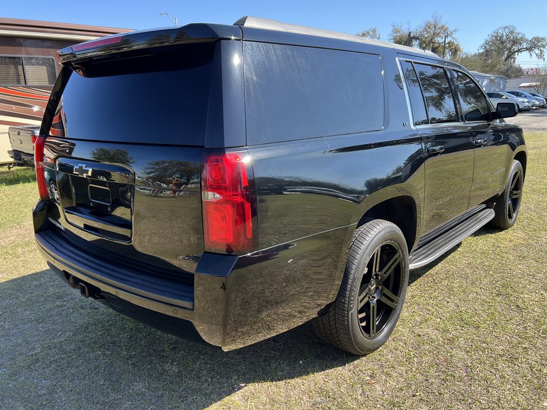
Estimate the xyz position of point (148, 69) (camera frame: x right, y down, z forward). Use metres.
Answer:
(-0.66, -0.71, 2.15)

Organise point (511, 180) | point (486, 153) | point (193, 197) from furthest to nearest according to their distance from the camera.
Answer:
point (511, 180) > point (486, 153) > point (193, 197)

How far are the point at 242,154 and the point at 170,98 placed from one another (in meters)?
0.51

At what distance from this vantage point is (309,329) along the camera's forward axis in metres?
3.06

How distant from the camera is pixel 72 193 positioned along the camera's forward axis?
2.52 m

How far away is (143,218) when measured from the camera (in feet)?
6.81

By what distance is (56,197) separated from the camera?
2.74 meters

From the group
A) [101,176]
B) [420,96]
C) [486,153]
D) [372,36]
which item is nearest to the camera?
[101,176]

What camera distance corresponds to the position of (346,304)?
2409mm

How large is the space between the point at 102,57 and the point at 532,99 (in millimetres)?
37348

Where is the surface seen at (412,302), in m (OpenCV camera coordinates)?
(1.14, 0.80, 3.38)

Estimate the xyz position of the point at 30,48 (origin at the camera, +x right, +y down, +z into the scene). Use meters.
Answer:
(-5.17, -3.34, 8.70)

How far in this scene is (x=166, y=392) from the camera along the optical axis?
2.41 metres

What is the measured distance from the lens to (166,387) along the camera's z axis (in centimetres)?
245

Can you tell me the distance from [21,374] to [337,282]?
2077 millimetres

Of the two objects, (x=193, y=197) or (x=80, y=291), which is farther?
(x=80, y=291)

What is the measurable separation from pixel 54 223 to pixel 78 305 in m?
0.89

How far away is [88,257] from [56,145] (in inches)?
29.9

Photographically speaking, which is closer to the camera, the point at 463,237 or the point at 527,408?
the point at 527,408

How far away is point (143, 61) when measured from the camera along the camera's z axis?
2.16 meters

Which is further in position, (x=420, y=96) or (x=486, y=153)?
(x=486, y=153)

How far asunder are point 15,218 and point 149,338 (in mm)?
4165

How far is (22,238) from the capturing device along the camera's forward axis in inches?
199
